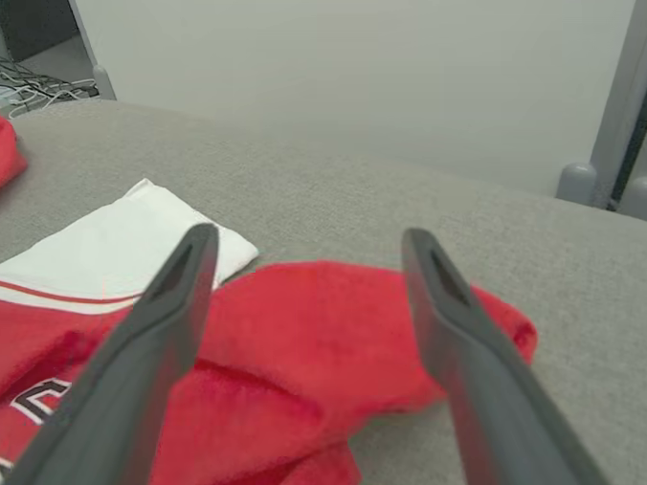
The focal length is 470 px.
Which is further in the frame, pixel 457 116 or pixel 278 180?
pixel 457 116

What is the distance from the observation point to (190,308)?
3.30 inches

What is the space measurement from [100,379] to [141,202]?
28.3 cm

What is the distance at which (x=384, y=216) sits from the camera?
30.6 cm

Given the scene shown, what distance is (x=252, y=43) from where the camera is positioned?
28.41 inches

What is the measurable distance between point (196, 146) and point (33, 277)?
7.34 inches

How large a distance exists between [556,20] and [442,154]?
0.22m

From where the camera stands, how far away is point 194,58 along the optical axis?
0.81 m

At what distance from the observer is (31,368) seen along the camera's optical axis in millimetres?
203

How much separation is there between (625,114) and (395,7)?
0.955ft

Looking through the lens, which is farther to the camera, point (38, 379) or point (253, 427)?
point (38, 379)

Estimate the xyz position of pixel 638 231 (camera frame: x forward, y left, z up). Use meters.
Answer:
(0.296, -0.199, 0.007)

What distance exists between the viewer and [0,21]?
5.681ft

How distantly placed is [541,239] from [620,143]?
1.106 feet

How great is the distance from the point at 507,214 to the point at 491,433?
265 millimetres

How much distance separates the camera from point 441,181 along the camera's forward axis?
0.35m

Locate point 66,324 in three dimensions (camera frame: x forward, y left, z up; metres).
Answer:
(0.220, 0.122, -0.039)

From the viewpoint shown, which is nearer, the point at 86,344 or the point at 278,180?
the point at 86,344

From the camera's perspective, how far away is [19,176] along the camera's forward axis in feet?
1.25

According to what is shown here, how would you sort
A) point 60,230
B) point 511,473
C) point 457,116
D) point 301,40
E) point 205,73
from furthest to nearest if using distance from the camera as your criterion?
point 205,73 → point 301,40 → point 457,116 → point 60,230 → point 511,473

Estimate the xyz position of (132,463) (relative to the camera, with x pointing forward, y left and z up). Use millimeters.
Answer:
(63, 26, -30)

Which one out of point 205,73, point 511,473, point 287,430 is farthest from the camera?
point 205,73

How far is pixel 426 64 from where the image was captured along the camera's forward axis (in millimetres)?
584
